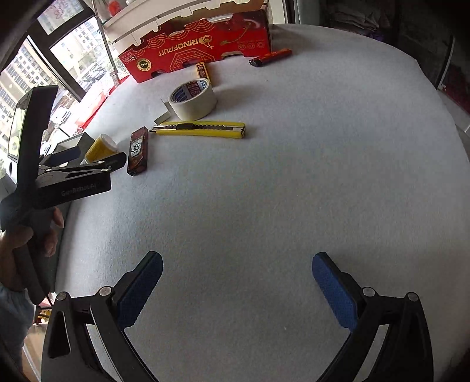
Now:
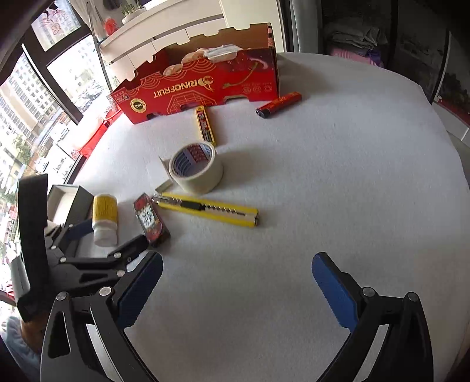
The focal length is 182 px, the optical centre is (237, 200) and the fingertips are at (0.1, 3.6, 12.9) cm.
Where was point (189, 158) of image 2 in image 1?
[186, 93]
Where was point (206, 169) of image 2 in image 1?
[200, 94]
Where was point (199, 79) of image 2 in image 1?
[200, 38]
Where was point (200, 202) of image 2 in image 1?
[193, 123]
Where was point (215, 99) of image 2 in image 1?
[214, 55]
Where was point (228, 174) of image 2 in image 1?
[221, 105]
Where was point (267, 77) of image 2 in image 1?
[260, 35]
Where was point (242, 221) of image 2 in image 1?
[230, 133]
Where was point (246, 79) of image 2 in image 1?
[241, 37]
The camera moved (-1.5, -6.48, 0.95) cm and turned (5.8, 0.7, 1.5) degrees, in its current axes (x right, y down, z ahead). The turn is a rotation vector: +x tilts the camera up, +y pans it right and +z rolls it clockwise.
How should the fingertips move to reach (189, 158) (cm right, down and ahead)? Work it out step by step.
In image 1: (186, 93)
Lens distortion: too large to triangulate
Depth by eye: about 20.0 cm
Right of the camera: about -5.6 cm
Down from the camera: about -4.8 cm
Offset = (right, down, depth) - fingertips = (-5.6, -4.8, 20.0) - (0.1, 3.6, 12.9) = (-5.7, -8.4, 7.1) cm
Between the fingers? no
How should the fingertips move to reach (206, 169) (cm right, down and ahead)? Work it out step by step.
In image 1: (200, 94)
Lens distortion: too large to triangulate
Depth by eye: about 16.5 cm
Right of the camera = (x - centre x) * depth / focal length = (206 - 237) * 16.5 / 182 = -2.8 cm
Down from the camera = (y - centre y) * depth / focal length = (169 - 200) * 16.5 / 182 = -2.8 cm
Offset = (right, down, depth) - fingertips = (-2.8, -2.8, 16.5) - (0.1, 3.6, 12.9) = (-2.9, -6.4, 3.6) cm
Between the fingers? no
